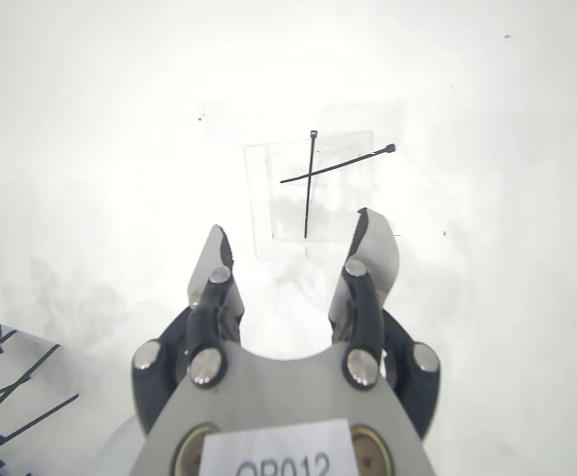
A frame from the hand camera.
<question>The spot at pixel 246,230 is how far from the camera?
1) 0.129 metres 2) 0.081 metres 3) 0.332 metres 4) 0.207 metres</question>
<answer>4)</answer>
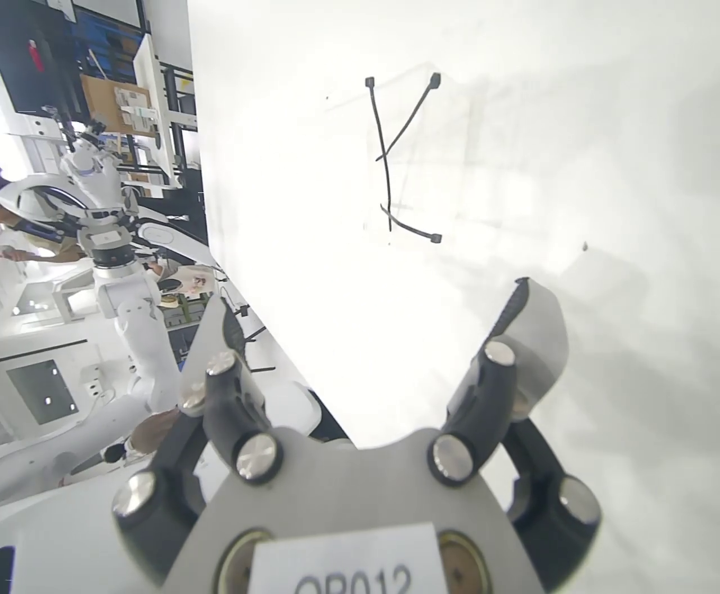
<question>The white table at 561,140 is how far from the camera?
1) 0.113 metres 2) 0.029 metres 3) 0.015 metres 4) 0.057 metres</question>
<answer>1)</answer>
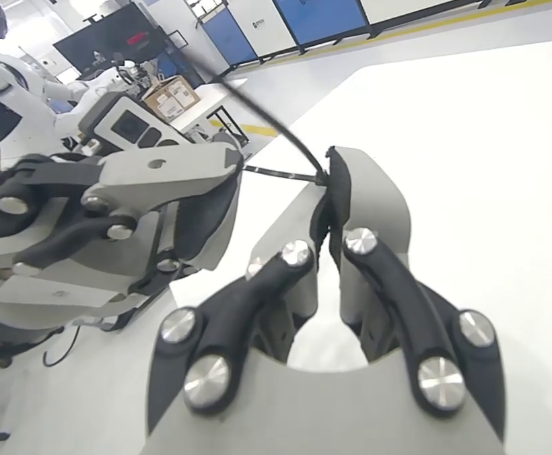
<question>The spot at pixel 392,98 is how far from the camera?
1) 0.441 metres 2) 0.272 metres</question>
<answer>1)</answer>
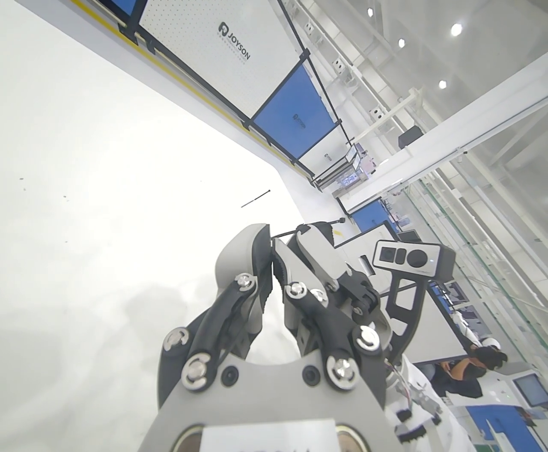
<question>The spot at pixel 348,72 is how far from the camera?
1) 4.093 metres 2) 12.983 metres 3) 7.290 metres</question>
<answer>1)</answer>
